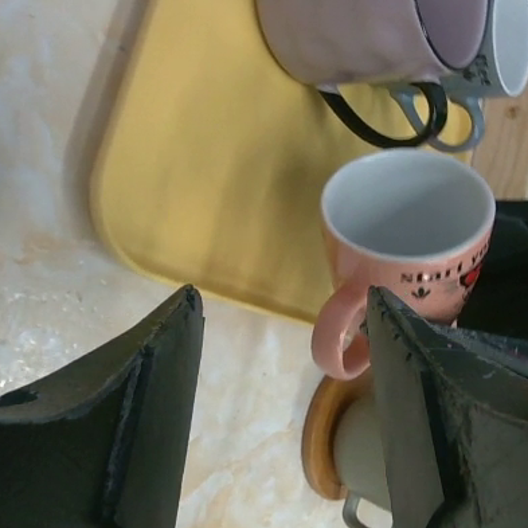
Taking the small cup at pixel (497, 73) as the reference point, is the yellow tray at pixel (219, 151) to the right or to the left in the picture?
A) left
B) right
A) left

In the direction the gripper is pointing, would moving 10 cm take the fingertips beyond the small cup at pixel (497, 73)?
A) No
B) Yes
A) No

